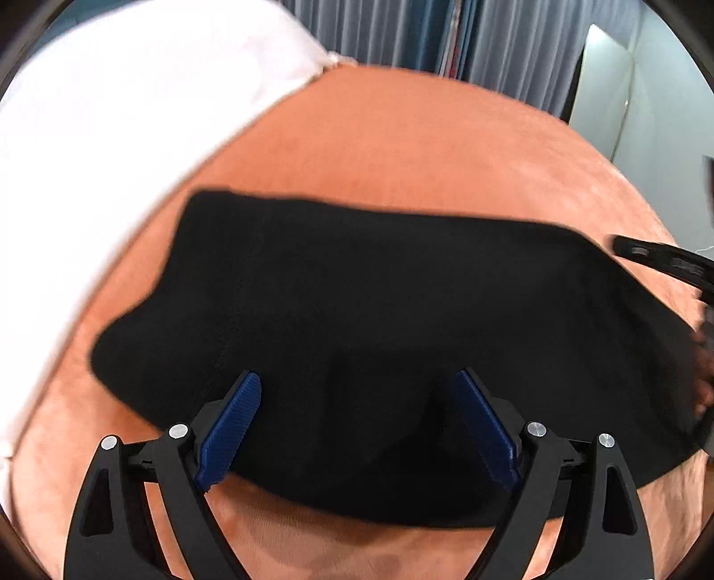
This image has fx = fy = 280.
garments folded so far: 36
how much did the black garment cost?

can't tell from a photo

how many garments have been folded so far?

36 garments have been folded so far.

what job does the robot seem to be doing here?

it looks like it's folding or handling a piece of clothing.

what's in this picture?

a black piece of clothing is lying on an orange-covered surface that looks like a bed, with something white on the left, curtains in the back and gripper fingers in front.

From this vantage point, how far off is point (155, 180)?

22.4 centimeters

